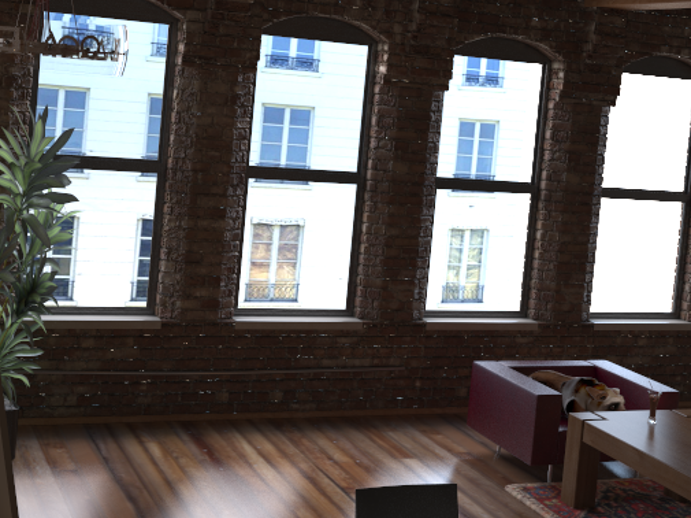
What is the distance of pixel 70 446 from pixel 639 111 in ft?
16.6

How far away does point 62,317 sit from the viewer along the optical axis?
318 inches

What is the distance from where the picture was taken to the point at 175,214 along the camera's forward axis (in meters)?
8.22

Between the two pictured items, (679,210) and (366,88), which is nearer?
(366,88)

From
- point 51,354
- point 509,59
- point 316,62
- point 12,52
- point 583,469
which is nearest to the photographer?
point 12,52

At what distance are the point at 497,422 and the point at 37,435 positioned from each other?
2.92 meters

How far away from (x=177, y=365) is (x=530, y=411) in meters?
2.43

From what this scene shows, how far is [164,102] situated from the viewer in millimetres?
8208

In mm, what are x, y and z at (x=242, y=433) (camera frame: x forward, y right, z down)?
(8244, -679, 1152)

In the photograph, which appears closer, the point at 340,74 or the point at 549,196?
the point at 340,74

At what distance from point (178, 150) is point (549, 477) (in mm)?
3218

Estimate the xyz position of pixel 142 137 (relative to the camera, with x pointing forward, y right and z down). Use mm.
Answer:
(8206, -1366, -821)

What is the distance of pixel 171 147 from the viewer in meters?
8.19

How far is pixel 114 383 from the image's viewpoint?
823 centimetres

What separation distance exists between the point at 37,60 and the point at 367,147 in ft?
12.5

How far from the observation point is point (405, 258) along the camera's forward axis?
349 inches

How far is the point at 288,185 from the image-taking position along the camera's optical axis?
28.3ft

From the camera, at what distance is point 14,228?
7.17m

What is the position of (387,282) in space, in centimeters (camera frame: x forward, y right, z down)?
(884, 31, 17)

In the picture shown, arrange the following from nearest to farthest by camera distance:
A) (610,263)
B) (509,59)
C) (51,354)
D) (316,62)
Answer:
(51,354)
(316,62)
(509,59)
(610,263)

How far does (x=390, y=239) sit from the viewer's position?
879 centimetres

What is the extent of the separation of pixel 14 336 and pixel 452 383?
10.5 feet

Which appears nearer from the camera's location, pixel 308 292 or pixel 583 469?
pixel 583 469
